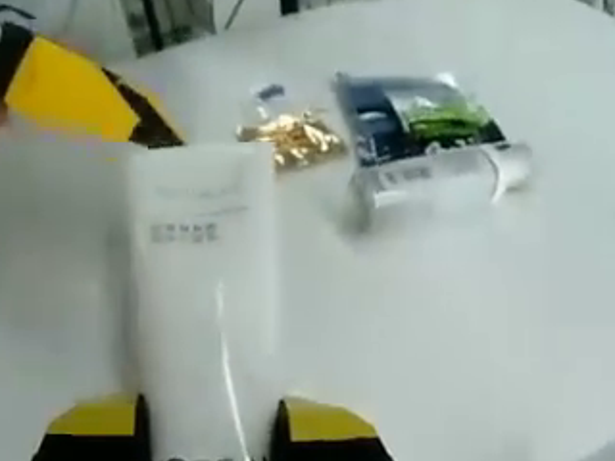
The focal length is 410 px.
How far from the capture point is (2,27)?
0.10 meters

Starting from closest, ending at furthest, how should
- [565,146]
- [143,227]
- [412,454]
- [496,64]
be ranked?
1. [143,227]
2. [412,454]
3. [565,146]
4. [496,64]

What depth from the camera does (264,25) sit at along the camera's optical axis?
19.10 inches

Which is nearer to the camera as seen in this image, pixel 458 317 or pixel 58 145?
pixel 458 317

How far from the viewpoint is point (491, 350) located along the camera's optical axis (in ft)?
0.55

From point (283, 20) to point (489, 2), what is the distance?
15.54 inches

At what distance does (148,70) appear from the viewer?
0.41m

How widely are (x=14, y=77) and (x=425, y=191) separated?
19.1cm

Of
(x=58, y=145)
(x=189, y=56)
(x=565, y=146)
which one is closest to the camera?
(x=565, y=146)

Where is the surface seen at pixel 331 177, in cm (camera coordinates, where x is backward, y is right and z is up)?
(-25.5, 1.5, 3.3)

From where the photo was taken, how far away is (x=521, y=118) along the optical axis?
0.31 meters

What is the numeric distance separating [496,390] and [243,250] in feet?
0.42

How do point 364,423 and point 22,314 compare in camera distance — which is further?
point 22,314

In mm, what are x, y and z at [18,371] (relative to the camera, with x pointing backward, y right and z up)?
(-157, -140, -74)

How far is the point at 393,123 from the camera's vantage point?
291 mm

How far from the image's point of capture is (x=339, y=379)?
163mm

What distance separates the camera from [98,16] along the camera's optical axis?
1401 millimetres

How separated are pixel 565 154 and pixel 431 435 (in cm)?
24.2

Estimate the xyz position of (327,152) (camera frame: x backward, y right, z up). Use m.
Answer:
(-0.270, 0.014, 0.052)

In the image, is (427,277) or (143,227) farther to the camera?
(427,277)

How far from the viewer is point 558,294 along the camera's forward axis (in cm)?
18.6

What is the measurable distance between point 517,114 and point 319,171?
0.640 ft

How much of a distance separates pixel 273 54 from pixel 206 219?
0.35 meters
